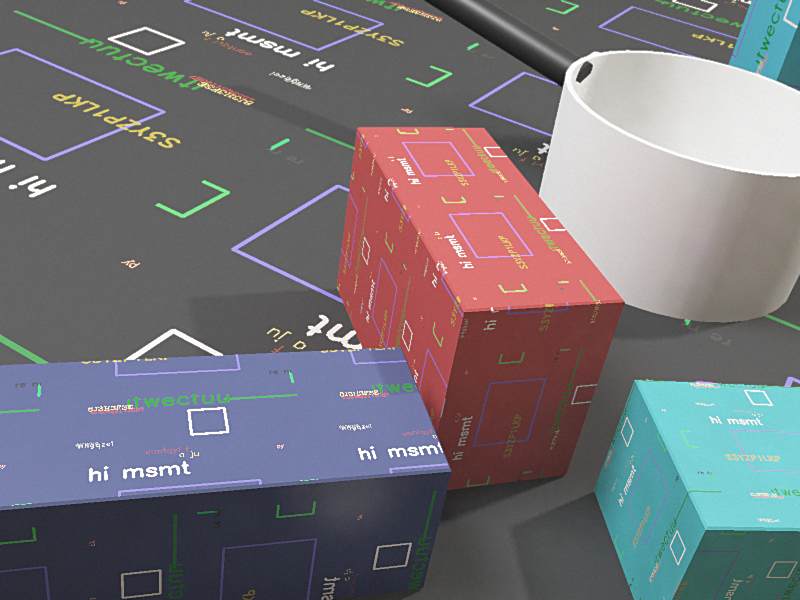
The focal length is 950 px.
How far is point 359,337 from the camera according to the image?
0.473m

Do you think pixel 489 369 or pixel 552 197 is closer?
pixel 489 369

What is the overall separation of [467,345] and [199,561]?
121 mm

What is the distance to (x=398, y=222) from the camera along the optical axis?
0.406m

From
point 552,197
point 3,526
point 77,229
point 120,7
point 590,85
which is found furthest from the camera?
point 120,7

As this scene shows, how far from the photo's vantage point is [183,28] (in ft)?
2.597

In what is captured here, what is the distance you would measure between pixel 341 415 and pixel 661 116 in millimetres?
399

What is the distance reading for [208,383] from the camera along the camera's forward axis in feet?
1.106

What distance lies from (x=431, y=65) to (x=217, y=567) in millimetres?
572

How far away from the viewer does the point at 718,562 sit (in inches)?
12.77

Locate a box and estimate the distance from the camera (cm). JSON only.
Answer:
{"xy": [475, 298], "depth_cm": 34.9}

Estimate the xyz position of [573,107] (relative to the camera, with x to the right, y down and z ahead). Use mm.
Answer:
(97, -108, 530)

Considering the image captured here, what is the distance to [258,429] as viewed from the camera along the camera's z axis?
0.322m

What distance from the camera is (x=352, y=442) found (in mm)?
323

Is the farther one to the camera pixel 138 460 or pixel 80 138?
pixel 80 138

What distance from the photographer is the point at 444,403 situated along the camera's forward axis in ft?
1.203

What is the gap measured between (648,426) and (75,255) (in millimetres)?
309

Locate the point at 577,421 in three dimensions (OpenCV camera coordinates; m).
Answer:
(0.074, 0.051, 0.397)
